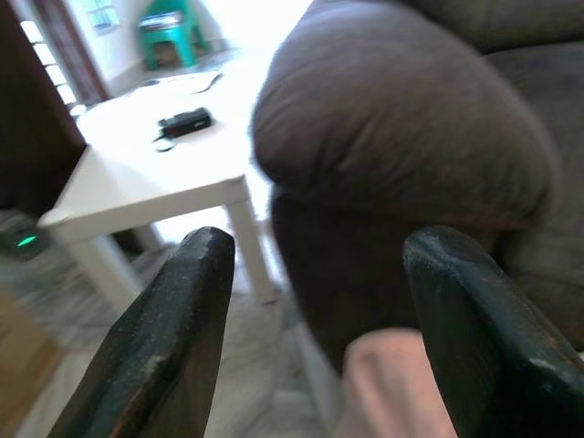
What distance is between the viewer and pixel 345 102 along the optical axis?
257mm

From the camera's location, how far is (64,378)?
80.3 cm

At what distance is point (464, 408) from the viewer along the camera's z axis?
73 mm

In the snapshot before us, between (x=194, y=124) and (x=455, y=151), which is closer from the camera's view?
(x=455, y=151)

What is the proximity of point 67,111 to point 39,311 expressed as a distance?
19.77 inches

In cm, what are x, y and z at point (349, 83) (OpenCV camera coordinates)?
(4.0, -9.4, 26.3)

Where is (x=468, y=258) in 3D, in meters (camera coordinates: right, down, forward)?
(0.036, 0.009, 0.075)

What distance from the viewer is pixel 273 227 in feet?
1.202

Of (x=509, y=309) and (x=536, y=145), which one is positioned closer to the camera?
(x=509, y=309)

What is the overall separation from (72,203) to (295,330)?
49.7 centimetres

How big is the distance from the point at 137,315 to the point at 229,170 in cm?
59.5

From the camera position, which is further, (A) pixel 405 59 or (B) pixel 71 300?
(B) pixel 71 300

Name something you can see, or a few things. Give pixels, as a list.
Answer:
- white side table [165,174]

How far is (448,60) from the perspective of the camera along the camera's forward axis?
289mm

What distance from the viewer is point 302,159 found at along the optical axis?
0.879 feet

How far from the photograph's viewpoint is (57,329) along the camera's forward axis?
2.882 feet

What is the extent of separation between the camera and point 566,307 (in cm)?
34.9

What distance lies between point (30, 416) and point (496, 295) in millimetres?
989
